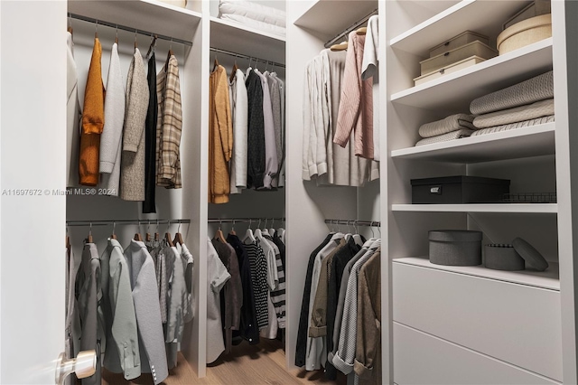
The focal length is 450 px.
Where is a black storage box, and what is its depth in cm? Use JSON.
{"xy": [458, 190], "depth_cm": 198.6}
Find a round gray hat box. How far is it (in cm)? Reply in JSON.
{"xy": [455, 247], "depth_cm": 196.3}
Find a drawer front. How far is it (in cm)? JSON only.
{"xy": [483, 314], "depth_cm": 178.7}
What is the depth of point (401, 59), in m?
2.292
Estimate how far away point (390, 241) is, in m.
2.200
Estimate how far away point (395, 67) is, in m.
2.262
